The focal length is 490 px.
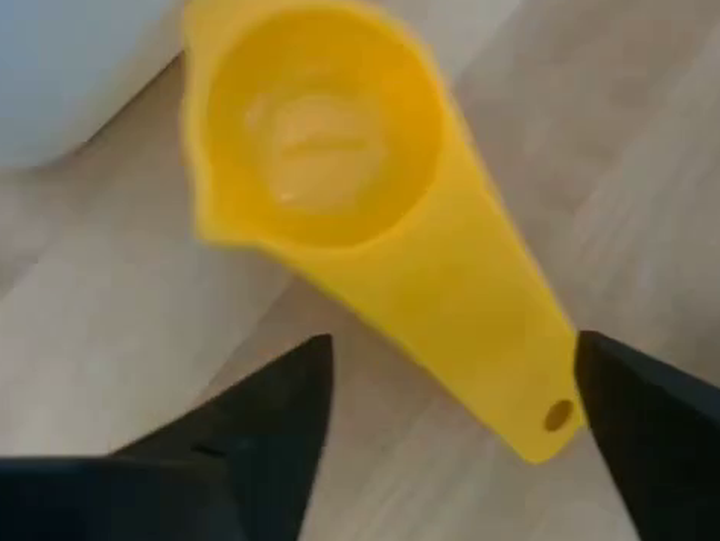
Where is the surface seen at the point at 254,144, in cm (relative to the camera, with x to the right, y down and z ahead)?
(-1.9, -2.4, 9.5)

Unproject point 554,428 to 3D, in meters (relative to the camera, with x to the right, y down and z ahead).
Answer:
(0.052, 0.042, 0.126)

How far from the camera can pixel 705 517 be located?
6.0cm

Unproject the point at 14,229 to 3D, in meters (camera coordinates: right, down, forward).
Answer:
(-0.076, -0.009, 0.116)

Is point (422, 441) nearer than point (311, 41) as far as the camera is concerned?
No

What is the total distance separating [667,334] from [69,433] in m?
0.16

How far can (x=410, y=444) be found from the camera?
0.413ft

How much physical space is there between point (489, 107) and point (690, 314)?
0.09 m

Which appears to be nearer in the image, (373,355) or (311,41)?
(311,41)

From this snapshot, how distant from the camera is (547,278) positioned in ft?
0.43

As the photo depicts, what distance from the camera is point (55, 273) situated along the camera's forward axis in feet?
0.38

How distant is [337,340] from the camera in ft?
0.41

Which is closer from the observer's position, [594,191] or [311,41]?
[311,41]

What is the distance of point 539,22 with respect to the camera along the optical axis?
0.434ft

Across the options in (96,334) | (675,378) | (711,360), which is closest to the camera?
(675,378)

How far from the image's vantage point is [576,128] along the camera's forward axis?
13.3 cm

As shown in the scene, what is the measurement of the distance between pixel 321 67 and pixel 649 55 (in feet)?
0.34

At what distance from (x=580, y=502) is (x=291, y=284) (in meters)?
0.10

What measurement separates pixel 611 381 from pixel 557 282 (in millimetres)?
53

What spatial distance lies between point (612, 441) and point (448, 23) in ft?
0.36

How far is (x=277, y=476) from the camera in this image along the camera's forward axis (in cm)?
7.4

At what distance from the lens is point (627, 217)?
135 mm

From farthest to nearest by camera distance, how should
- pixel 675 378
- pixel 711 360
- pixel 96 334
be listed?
pixel 711 360, pixel 96 334, pixel 675 378
